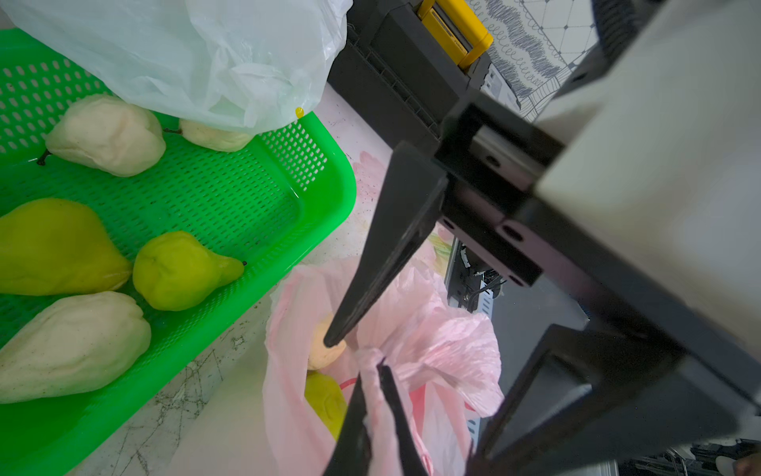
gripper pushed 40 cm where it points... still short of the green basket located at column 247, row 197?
nope

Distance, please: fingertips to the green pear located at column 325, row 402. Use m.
roughly 0.221 m

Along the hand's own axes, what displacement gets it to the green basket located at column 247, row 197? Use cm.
The hand-frame displacement from the fingertips to the green basket located at column 247, row 197 is 16.9 cm to the left, 3.5 cm down and 27.2 cm forward.

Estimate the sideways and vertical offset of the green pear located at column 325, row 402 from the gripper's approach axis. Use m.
The alignment correction needed for the green pear located at column 325, row 402 in gripper coordinates is 0.052 m to the left and 0.185 m down.

